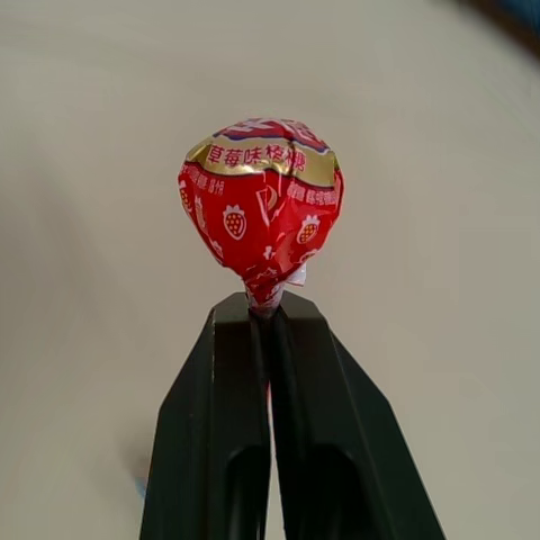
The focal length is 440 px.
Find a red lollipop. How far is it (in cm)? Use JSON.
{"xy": [262, 208], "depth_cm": 7.5}
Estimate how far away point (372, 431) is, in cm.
6.3
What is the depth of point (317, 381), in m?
0.068
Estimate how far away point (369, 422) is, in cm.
6.4
